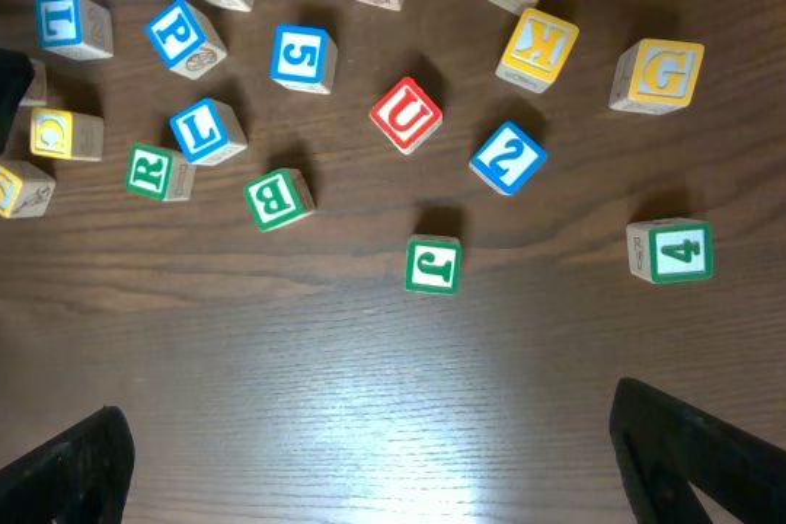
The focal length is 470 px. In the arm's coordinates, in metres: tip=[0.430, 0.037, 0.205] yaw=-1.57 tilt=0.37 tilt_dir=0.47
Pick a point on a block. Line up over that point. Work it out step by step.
Block: pixel (545, 35)
Going straight down, the gripper lands at: (410, 289)
Gap right in the image ≈ 0.067 m
Gap up in the image ≈ 0.136 m
Image right, in the arm's axes = (cos(yaw), sin(yaw)) = (cos(-1.57), sin(-1.57)) = (0.001, -1.000)
Image up, in the arm's axes = (-sin(yaw), cos(yaw)) = (1.000, 0.001)
Move = gap right × image right + gap up × image up = 0.067 × (0.001, -1.000) + 0.136 × (1.000, 0.001) = (0.136, -0.067) m
Goal = tip + move = (0.430, 0.037) + (0.136, -0.067) = (0.566, -0.030) m
Distance to move = √(0.136² + (-0.067)²) = 0.152 m
Lined up before moving (within 0.02 m)? 0.152 ≥ 0.02, so no
